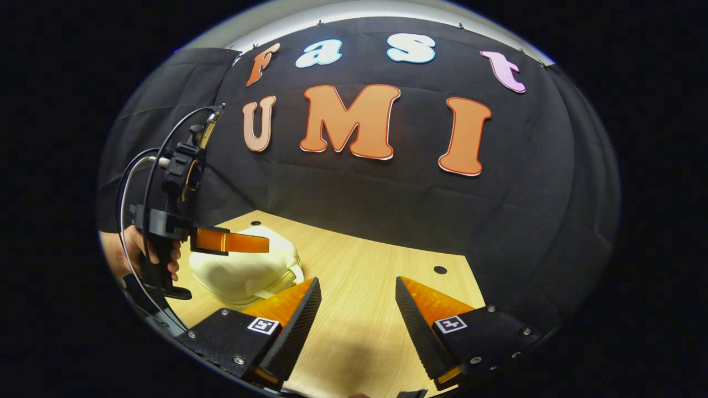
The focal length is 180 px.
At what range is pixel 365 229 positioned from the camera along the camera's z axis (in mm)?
748

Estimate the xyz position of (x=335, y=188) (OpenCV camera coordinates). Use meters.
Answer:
(-0.059, -0.123, 0.705)

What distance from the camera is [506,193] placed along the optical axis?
492 millimetres

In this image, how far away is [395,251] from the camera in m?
0.698

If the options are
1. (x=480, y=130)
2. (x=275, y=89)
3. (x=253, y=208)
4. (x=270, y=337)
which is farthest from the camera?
(x=253, y=208)

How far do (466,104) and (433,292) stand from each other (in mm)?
656

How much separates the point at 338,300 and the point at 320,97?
77.5 cm

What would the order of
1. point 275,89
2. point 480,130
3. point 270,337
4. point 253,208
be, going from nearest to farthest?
point 270,337 → point 480,130 → point 275,89 → point 253,208

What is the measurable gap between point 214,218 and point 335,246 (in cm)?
75.0

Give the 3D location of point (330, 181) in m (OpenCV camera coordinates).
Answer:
(-0.078, -0.155, 0.698)

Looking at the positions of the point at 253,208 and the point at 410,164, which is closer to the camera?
the point at 410,164

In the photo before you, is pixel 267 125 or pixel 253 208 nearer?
pixel 267 125

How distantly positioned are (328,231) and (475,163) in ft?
2.187

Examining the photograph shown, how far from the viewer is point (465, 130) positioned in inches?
17.99

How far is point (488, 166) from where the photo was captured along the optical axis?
0.482 meters

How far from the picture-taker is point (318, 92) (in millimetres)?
539

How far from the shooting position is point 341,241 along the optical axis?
2.419 ft

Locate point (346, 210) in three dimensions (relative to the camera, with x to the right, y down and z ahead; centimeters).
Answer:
(-1.6, -2.8, 73.5)

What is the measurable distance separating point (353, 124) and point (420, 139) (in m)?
0.237

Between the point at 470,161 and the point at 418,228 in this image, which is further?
the point at 418,228

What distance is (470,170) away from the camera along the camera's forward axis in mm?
510

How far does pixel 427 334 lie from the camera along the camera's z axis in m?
0.066

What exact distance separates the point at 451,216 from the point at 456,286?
0.291 meters
